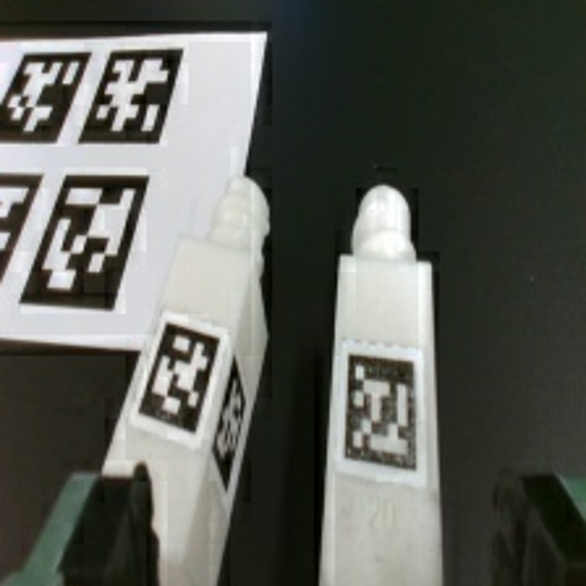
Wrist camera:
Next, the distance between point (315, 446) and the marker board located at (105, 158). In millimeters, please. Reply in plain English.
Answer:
A straight line from point (315, 446) to the marker board located at (105, 158) would be 146 mm long.
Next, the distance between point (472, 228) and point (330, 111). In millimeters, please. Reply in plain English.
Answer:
A straight line from point (472, 228) to point (330, 111) would be 78 mm long.
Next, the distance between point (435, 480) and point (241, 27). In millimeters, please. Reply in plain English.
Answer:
A straight line from point (435, 480) to point (241, 27) would be 197 mm long.
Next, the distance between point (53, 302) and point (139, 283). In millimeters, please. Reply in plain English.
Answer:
A straight line from point (53, 302) to point (139, 283) would be 39 mm long.
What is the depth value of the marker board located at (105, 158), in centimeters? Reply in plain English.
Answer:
From the lens, the marker board located at (105, 158) is about 21.9 cm away.
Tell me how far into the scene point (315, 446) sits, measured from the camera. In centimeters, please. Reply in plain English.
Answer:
The range from the camera to point (315, 446) is 15.0 cm.
